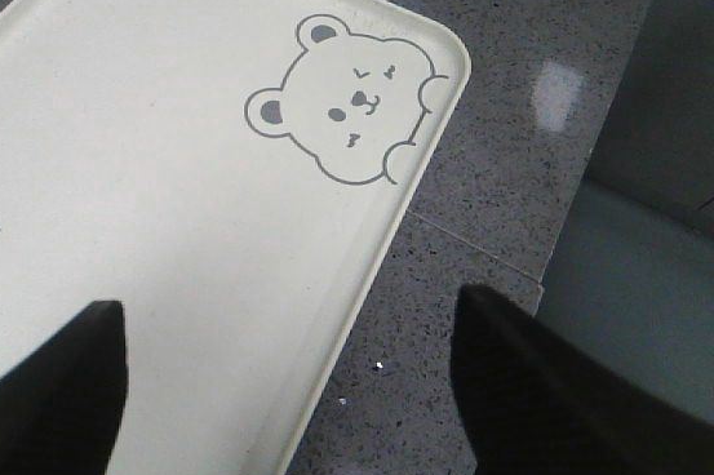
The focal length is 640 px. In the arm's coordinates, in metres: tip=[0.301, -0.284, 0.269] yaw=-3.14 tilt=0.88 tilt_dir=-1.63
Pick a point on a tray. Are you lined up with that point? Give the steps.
Tray: at (190, 131)
Going straight down, the gripper lands at: (243, 442)
Offset right in the image ≈ -0.036 m
Offset up in the image ≈ 0.164 m
Image right, in the arm's axes = (cos(yaw), sin(yaw)) = (cos(-3.14), sin(-3.14)) = (-1.000, -0.002)
Image up, in the arm's axes = (-sin(yaw), cos(yaw)) = (0.002, -1.000)
Move = offset right * image right + offset up * image up = -0.036 * (-1.000, -0.002) + 0.164 * (0.002, -1.000) = (0.036, -0.164) m
New position = tip + move = (0.301, -0.284) + (0.036, -0.164) = (0.337, -0.448) m
Length of the move = sqrt(0.036^2 + (-0.164)^2) = 0.168 m
Lined up (within 0.02 m)? 0.168 >= 0.02, so no
